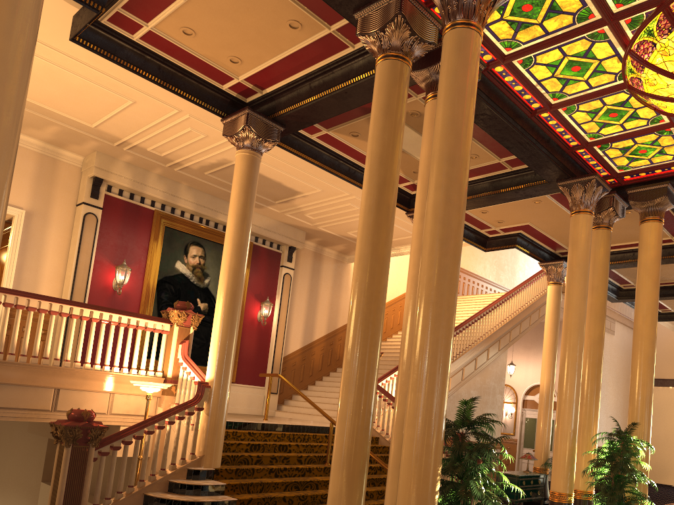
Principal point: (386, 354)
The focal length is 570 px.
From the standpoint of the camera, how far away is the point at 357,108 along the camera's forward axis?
8.28 meters

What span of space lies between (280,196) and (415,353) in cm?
868

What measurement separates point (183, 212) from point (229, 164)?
2360 millimetres

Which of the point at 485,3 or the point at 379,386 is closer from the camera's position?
the point at 485,3

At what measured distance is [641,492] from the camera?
8.13 meters

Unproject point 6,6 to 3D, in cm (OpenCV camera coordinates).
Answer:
(-159, -146, 240)

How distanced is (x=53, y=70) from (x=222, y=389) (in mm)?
5264

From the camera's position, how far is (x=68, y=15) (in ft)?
22.8

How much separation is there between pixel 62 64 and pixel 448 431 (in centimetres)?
758

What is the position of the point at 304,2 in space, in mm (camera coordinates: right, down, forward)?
(-893, -3804, 6190)

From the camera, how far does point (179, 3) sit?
6.34 meters

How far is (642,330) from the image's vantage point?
9.07 m

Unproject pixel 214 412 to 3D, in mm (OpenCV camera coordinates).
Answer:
(-2259, 789, 7741)

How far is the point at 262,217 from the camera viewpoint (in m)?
13.8

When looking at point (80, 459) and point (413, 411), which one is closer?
point (413, 411)

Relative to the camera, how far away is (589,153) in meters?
8.93

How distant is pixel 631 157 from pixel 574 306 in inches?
96.8

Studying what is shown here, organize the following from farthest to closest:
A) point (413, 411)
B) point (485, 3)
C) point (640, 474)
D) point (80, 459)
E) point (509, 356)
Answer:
point (509, 356) → point (640, 474) → point (80, 459) → point (485, 3) → point (413, 411)

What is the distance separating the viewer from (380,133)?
5538mm

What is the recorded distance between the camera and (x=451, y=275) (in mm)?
4858

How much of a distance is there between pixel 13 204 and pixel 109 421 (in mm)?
5269

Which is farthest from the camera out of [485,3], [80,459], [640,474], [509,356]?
[509,356]

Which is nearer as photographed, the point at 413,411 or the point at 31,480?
the point at 413,411
